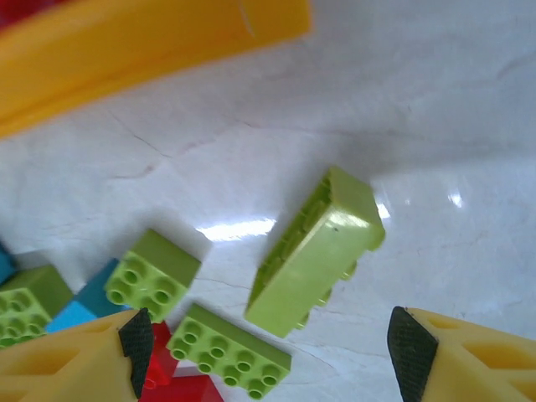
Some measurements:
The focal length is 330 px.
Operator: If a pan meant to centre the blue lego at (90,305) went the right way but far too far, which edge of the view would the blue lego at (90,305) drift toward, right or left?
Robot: right
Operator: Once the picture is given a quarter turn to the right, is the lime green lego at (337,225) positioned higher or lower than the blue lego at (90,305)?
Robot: lower
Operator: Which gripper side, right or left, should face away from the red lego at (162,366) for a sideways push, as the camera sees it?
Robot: right
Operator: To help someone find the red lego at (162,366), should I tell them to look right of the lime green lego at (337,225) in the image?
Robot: no
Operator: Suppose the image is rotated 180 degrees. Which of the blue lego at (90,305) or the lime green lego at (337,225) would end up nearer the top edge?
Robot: the blue lego
